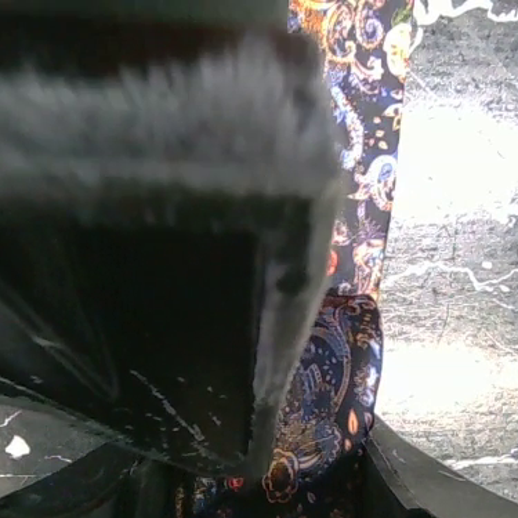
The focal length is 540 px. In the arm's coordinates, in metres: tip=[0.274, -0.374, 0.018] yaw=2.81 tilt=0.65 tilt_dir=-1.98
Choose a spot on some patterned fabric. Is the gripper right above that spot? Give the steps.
Patterned fabric: pixel (296, 514)
Where the gripper would land: (271, 406)
Error right in the picture ≈ 0.003 m
Error up in the picture ≈ -0.005 m
Picture right, in the arm's axes = (cos(yaw), sin(yaw)) = (cos(2.81), sin(2.81)) = (-0.946, 0.326)
Picture up, in the arm's axes = (-sin(yaw), cos(yaw)) = (-0.326, -0.946)
Move = error right × picture right + error up × picture up = 0.003 × (-0.946, 0.326) + (-0.005) × (-0.326, -0.946) = (-0.001, 0.006) m
Target = tip + move = (0.274, -0.374) + (-0.001, 0.006) = (0.273, -0.368) m
Length of the move = √((-0.001)² + 0.006²) = 0.006 m
Lined up (within 0.02 m)? 0.006 < 0.02, so yes
